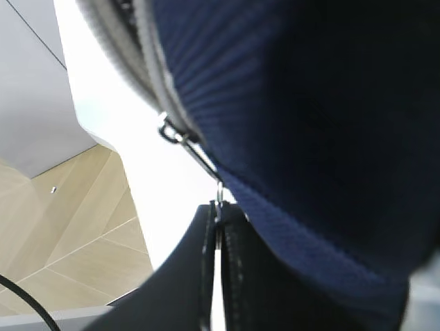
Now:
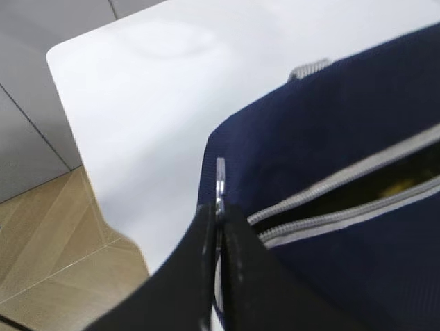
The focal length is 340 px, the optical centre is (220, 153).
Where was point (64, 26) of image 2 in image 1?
out of view
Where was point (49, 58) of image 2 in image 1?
out of view
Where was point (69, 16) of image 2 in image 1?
out of view
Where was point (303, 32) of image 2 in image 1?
out of view
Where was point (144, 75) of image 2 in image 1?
out of view
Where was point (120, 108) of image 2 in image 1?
out of view
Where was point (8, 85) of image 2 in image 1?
[46, 36]
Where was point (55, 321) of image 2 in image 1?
[106, 281]
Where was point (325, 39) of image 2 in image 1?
out of view
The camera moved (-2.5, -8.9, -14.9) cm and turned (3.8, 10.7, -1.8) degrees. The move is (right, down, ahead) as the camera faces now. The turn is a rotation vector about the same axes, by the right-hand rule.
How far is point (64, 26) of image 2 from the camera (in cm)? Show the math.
In image 1: out of view, so can't triangulate
Depth: about 105.9 cm
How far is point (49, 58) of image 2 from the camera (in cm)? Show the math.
In image 1: out of view, so can't triangulate
Depth: about 60.6 cm
